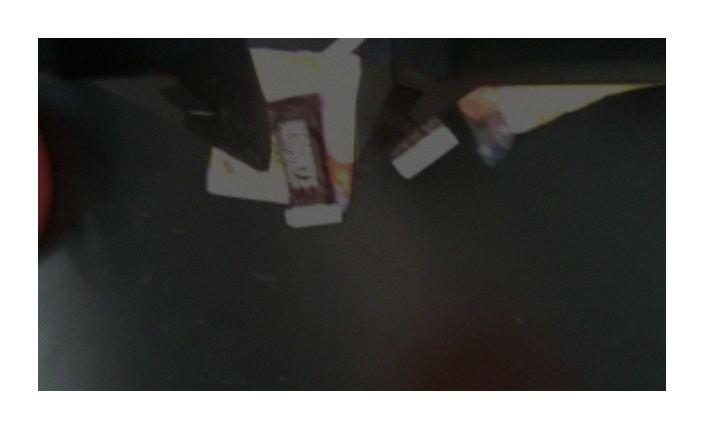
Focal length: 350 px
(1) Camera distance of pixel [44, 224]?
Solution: about 225 mm
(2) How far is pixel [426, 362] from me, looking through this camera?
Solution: about 194 mm
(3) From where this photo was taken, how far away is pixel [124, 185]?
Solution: about 212 mm
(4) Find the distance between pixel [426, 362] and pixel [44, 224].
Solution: about 258 mm
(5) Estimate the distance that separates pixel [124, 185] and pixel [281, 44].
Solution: about 129 mm
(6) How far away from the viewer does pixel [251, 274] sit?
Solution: about 205 mm
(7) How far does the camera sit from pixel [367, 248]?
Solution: about 192 mm
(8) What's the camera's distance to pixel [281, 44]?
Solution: about 186 mm
